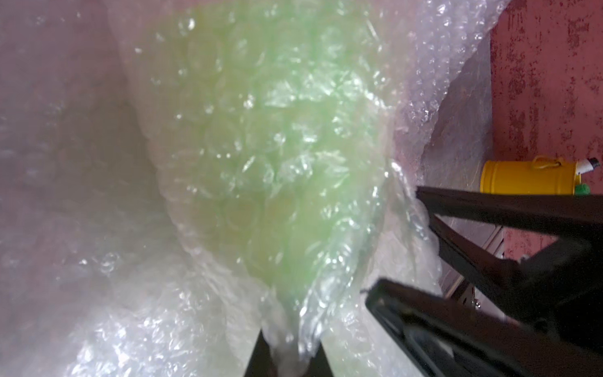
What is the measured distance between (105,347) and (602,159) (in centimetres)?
68.8

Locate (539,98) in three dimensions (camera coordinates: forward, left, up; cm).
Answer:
(50.8, -42.7, 15.3)

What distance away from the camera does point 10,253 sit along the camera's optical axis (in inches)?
3.45

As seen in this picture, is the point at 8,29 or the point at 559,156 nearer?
the point at 8,29

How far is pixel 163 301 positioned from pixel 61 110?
0.285 ft

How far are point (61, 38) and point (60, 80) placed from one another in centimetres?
1.3

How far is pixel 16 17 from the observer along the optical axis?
0.080 m

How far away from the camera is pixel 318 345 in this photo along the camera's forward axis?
8.0 centimetres

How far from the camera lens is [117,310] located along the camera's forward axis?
0.116 m

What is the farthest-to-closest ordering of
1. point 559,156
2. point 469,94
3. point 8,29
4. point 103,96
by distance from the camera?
point 559,156 > point 469,94 > point 103,96 > point 8,29

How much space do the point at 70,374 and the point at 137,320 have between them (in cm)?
2.6

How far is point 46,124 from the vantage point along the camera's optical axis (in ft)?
0.294

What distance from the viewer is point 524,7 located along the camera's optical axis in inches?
19.08

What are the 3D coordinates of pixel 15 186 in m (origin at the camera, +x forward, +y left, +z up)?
(0.087, 0.095, 0.001)

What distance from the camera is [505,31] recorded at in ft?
1.679

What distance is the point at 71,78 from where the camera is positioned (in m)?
0.092

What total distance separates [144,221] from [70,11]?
79 millimetres

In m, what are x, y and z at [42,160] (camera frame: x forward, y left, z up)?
(0.091, 0.090, 0.009)

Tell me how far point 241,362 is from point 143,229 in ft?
0.316

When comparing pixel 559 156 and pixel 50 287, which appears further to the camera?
pixel 559 156

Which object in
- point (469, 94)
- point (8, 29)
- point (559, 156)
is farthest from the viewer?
point (559, 156)

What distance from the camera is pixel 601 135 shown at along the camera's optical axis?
46.9cm

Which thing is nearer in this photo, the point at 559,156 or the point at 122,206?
the point at 122,206
